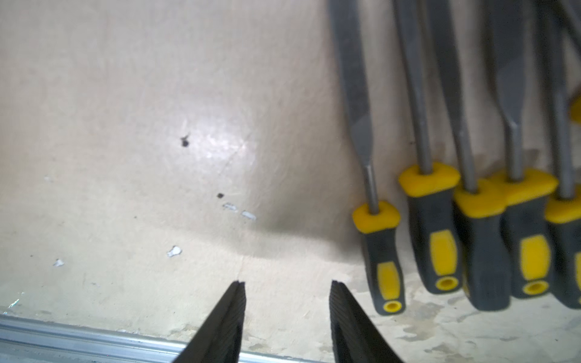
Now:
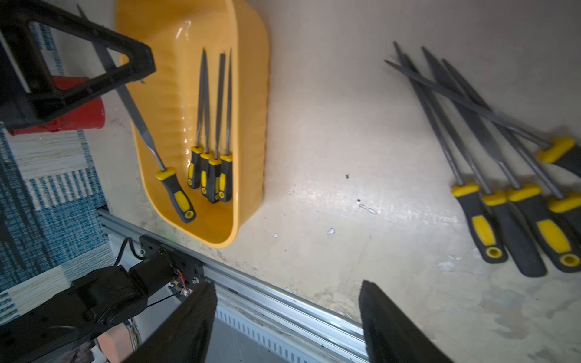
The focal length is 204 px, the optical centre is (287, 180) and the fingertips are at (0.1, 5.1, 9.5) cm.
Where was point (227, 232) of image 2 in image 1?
out of view
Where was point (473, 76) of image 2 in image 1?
out of view
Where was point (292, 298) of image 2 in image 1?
[135, 339]
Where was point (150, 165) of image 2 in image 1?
out of view
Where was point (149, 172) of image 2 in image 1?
out of view
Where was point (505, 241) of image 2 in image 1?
[470, 268]
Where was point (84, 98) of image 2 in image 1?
out of view
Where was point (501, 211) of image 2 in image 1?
[488, 225]
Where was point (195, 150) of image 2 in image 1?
out of view
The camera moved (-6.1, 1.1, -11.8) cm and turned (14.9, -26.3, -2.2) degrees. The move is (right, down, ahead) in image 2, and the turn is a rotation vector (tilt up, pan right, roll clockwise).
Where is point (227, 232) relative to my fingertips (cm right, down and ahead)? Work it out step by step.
Match in image 1: out of view, so can't triangulate
Depth by eye ≈ 24.8 cm
Right of the camera ≈ -7.3 cm
Down from the camera ≈ 5.9 cm
Offset = (right, down, depth) - fingertips = (-7.3, 5.9, 24.8) - (0.1, 5.1, 9.5) = (-7.4, 0.8, 15.3) cm
Would closing now pinch that exact spot? no
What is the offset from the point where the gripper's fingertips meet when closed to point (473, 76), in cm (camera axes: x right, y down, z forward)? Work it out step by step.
Match in image 1: out of view, so can't triangulate
Depth by eye ≈ 14.3 cm
Right of the camera ≈ 13.1 cm
Down from the camera ≈ -6.8 cm
Offset = (right, down, depth) - fingertips = (13.1, -6.8, 14.3) - (0.1, 5.1, 9.5) = (13.0, -11.9, 4.8) cm
Would closing now pinch that exact spot? no
